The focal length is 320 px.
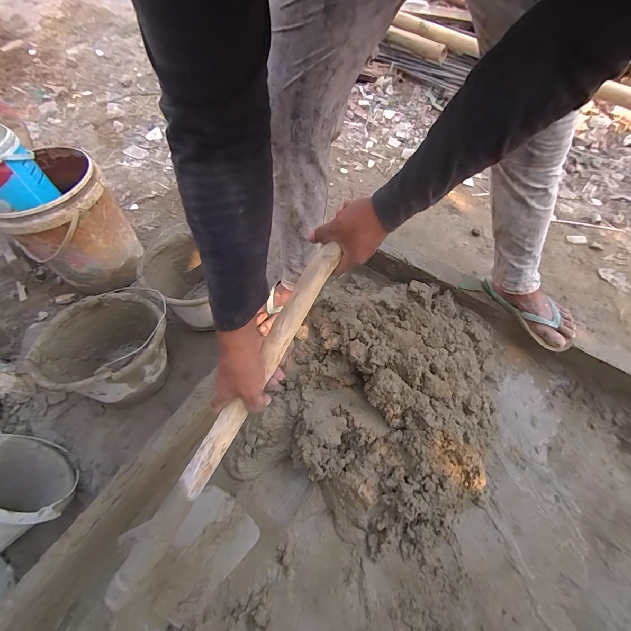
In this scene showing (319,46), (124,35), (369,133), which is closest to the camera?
(319,46)

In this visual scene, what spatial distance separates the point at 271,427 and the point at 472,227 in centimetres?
102.6

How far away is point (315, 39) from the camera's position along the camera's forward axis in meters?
0.45

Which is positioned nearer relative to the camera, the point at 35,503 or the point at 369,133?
the point at 35,503

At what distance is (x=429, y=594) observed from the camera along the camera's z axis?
72.6cm

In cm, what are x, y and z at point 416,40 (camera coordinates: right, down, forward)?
(49.1, -134.0, 155.7)

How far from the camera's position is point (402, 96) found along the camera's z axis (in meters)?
1.65

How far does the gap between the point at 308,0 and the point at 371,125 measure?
4.259 ft

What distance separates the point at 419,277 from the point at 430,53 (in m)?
1.45

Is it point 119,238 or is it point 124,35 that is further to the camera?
point 124,35

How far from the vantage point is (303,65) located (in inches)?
18.09

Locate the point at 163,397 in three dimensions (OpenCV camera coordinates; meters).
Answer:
(-0.442, 0.238, 0.929)

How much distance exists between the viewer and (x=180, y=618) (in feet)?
1.62

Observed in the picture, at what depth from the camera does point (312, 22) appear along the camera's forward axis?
43.5 cm

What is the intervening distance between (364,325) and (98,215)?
2.701 feet

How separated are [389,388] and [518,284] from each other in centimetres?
44.1

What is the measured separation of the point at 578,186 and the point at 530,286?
0.83 m

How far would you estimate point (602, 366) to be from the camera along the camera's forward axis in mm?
829

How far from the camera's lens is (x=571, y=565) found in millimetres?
736

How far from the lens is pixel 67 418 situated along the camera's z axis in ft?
2.95

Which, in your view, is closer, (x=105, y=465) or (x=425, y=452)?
(x=425, y=452)

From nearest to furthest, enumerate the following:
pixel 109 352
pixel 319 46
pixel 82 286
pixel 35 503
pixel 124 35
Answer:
1. pixel 319 46
2. pixel 35 503
3. pixel 109 352
4. pixel 82 286
5. pixel 124 35

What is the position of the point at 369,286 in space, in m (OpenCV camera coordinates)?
(0.177, -0.094, 1.042)
